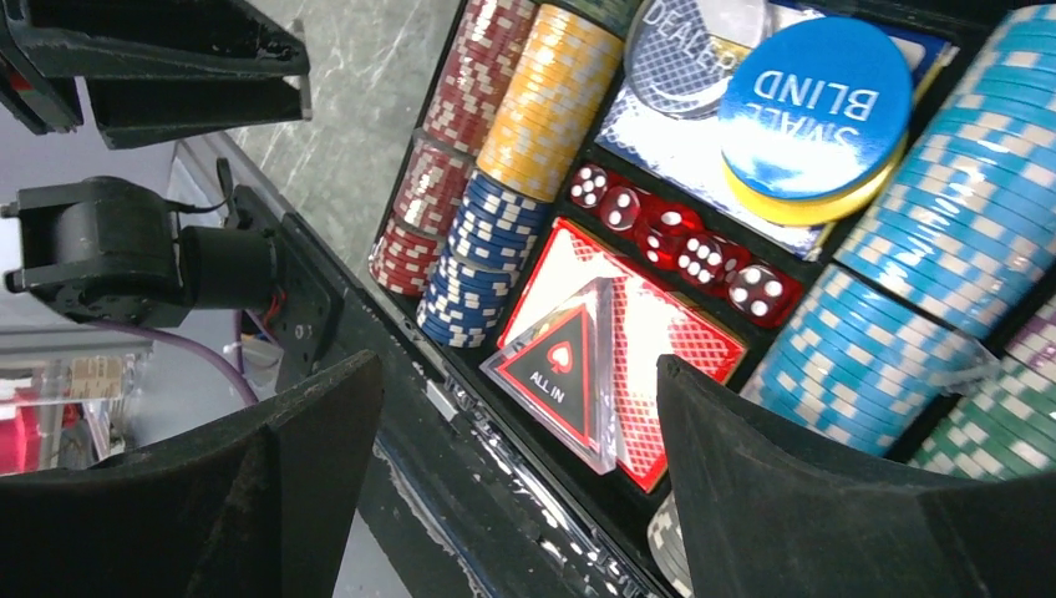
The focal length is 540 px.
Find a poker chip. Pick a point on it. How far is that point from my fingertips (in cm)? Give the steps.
Where the fingertips would meet: at (517, 364), depth ≈ 14.9 cm
Poker chip: at (569, 59), depth ≈ 20.0 cm
Ahead = object depth − fingertip depth = 20.0 − 14.9 = 5.1 cm
Right of the fingertips ≈ 1.8 cm
Down from the fingertips ≈ -10.7 cm
Distance = √(ahead² + right² + down²) = √(5.1² + 1.8² + (-10.7)²) = 12.0 cm
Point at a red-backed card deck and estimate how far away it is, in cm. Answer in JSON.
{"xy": [658, 327], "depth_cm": 19.2}
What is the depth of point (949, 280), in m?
0.12
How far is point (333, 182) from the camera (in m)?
0.39
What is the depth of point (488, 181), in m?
0.22
